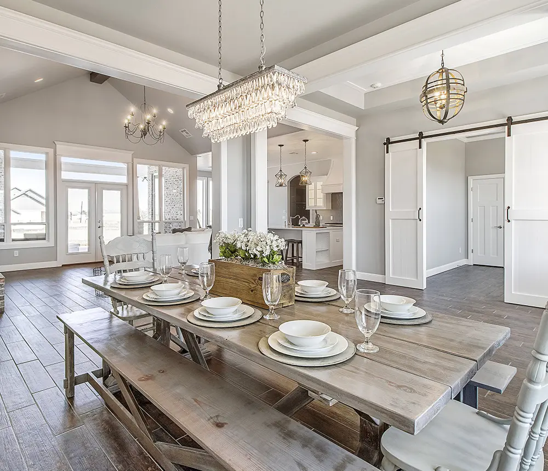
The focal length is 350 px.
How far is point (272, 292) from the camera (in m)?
1.428
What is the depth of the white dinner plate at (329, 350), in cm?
115.5
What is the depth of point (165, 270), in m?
2.131
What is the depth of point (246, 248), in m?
1.750
